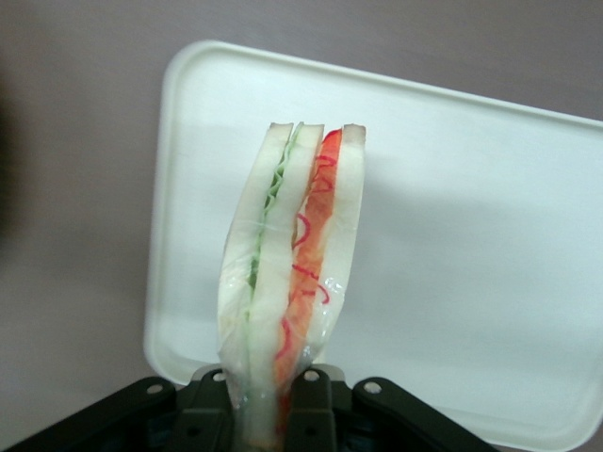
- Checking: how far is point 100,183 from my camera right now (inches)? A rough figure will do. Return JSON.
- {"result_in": 11}
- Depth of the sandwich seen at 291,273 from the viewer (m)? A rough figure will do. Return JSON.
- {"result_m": 0.14}
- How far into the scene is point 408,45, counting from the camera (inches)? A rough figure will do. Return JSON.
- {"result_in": 9}
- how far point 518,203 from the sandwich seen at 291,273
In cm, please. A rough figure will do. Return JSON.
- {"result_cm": 21}
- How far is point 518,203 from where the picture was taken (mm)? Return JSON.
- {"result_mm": 261}
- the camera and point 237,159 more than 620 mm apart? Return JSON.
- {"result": false}
